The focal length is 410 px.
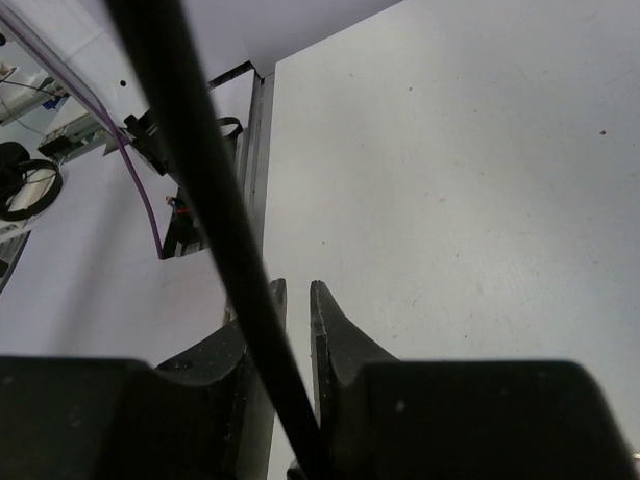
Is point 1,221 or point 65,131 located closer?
point 1,221

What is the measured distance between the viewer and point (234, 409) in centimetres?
6.2

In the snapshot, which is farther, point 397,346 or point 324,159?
point 324,159

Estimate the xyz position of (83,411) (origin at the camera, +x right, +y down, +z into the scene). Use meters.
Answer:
(-0.018, 0.013, 0.031)

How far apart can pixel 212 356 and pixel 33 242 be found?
865mm

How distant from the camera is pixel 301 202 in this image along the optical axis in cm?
48.6

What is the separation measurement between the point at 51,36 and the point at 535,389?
1.696ft

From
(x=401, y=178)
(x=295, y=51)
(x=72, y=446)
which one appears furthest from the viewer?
(x=295, y=51)

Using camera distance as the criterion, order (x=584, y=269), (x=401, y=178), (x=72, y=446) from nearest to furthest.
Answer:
1. (x=72, y=446)
2. (x=584, y=269)
3. (x=401, y=178)

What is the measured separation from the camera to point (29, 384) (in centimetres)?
3.2

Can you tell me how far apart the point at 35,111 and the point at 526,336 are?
4.911 feet

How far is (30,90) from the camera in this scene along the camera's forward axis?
118.5cm

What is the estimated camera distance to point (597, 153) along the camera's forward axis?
35.3cm

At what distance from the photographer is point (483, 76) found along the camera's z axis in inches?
18.79

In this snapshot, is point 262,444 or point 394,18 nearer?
point 262,444

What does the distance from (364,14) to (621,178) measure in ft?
1.809

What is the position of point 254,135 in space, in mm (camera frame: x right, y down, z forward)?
(-103, -164, 643)

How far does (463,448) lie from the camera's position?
0.030 meters

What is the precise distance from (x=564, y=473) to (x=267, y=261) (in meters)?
0.431

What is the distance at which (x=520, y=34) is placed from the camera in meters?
0.493

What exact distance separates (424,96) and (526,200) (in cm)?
21.0

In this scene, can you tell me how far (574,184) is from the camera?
1.134 feet

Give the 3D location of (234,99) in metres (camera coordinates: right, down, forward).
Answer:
(-0.155, -0.253, 0.732)
